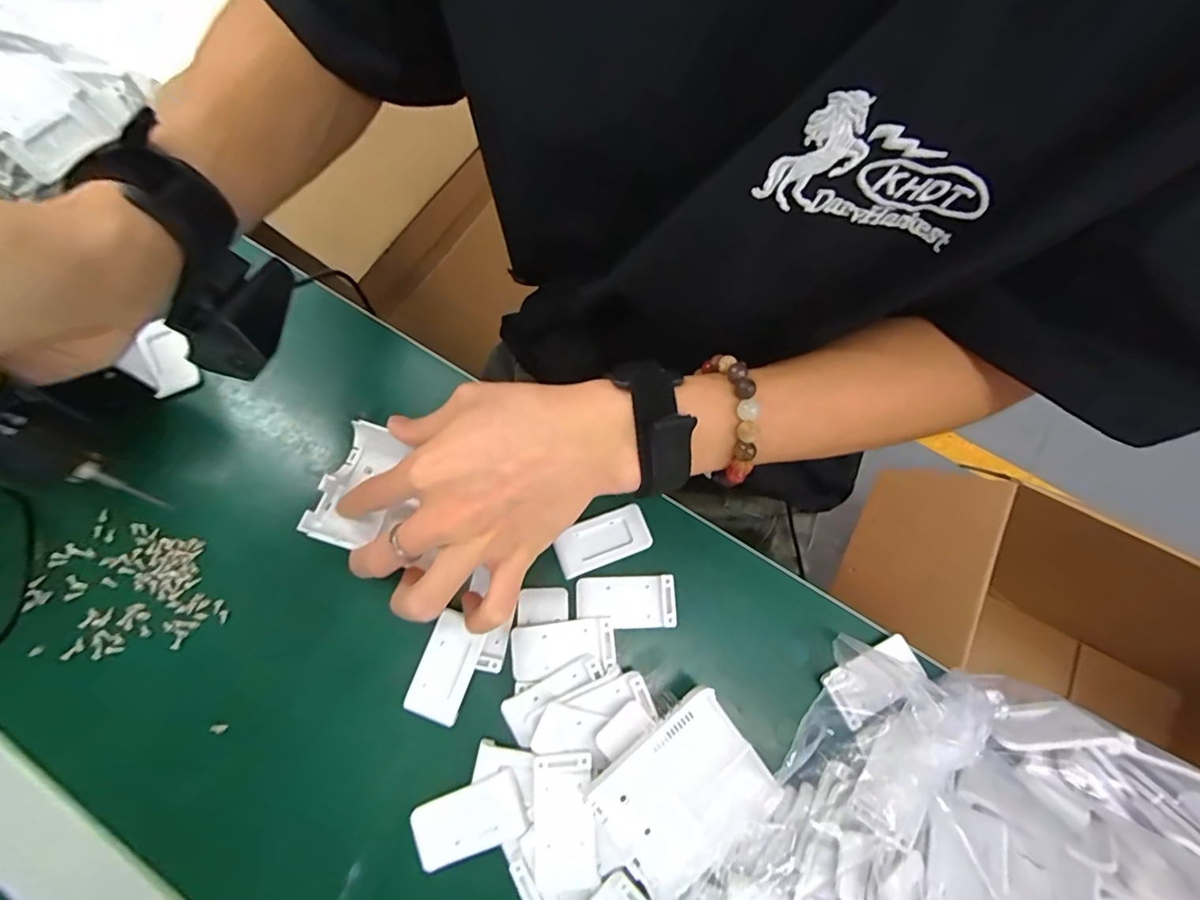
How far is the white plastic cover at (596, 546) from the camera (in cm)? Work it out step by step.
Endpoints: (557, 558), (646, 523)
Real size ≈ 5.7 cm
Size in the image = √((646 - 557)² + (558 - 523)²) = 96 px
Focal length ≈ 510 px
Depth = focal length · real size / size in the image = 510 · 5.7 / 96 = 30.3 cm
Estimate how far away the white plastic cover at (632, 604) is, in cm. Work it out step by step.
Endpoints: (575, 606), (676, 602)
Real size ≈ 5.7 cm
Size in the image = √((676 - 575)² + (606 - 602)²) = 101 px
Depth = focal length · real size / size in the image = 510 · 5.7 / 101 = 28.8 cm
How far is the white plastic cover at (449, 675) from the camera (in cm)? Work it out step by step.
Endpoints: (460, 613), (418, 715)
Real size ≈ 5.9 cm
Size in the image = √((460 - 418)² + (715 - 613)²) = 110 px
Depth = focal length · real size / size in the image = 510 · 5.9 / 110 = 27.4 cm
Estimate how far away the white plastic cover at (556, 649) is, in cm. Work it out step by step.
Endpoints: (510, 656), (614, 642)
Real size ≈ 5.6 cm
Size in the image = √((614 - 510)² + (656 - 642)²) = 105 px
Depth = focal length · real size / size in the image = 510 · 5.6 / 105 = 27.2 cm
